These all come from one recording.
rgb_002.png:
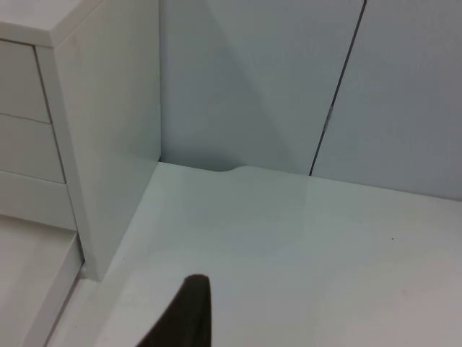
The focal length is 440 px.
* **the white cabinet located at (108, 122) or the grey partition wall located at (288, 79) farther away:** grey partition wall
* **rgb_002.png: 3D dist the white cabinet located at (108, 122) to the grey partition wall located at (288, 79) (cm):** 27.7
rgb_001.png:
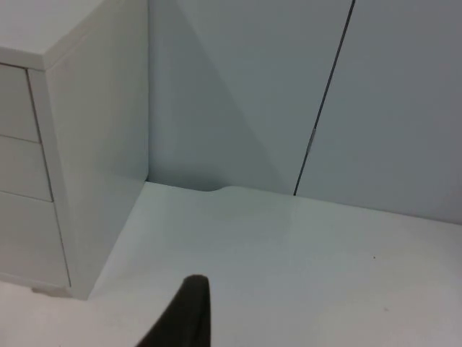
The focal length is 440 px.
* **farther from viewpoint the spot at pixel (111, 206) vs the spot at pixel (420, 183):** spot at pixel (420, 183)
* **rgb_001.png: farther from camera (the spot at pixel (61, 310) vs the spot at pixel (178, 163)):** spot at pixel (178, 163)
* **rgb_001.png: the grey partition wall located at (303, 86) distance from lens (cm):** 63.2
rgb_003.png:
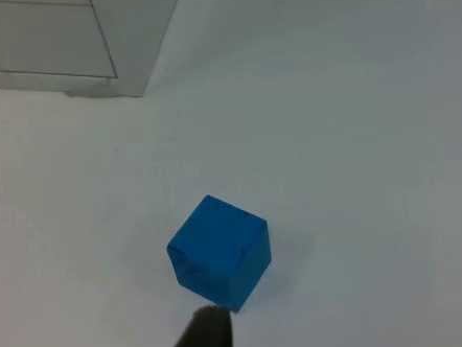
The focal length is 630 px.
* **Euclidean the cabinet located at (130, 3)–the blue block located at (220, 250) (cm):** 24.9
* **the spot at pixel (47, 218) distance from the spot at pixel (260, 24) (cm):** 28.7
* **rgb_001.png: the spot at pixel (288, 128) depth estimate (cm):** 68.0
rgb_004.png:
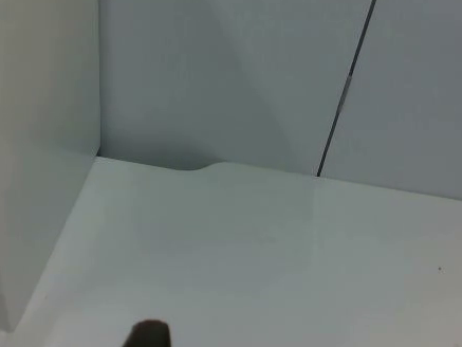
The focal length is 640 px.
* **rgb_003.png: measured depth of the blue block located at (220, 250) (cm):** 41.2
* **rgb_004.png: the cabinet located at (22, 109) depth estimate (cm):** 47.7
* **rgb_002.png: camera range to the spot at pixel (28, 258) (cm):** 56.1
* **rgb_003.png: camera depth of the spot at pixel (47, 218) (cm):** 50.2
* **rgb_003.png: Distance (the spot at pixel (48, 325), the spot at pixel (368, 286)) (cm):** 21.9
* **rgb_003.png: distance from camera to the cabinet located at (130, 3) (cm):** 54.8
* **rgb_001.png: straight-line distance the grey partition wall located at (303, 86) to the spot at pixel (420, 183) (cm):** 26.3
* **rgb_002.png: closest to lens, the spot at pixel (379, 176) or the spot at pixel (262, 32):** spot at pixel (262, 32)
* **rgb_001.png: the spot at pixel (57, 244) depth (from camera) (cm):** 50.2
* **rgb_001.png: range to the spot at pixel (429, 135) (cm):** 66.1
